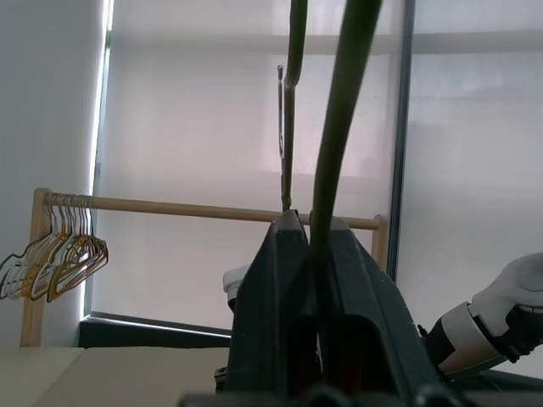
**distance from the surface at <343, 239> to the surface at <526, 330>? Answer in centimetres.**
34.9

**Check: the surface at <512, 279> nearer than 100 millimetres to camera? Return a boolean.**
False

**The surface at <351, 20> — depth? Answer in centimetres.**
6.1

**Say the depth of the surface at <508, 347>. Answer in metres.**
0.321

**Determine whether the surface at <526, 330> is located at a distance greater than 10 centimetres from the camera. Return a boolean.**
True

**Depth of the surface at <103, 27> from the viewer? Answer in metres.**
1.247

